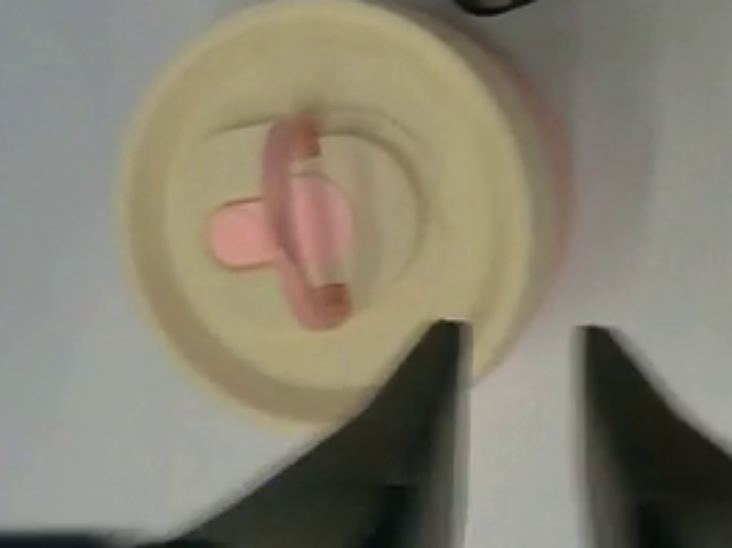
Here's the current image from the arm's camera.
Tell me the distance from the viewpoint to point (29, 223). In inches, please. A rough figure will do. 15 inches.
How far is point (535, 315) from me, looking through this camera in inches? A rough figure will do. 13 inches.
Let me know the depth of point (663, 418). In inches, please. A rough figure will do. 4 inches.
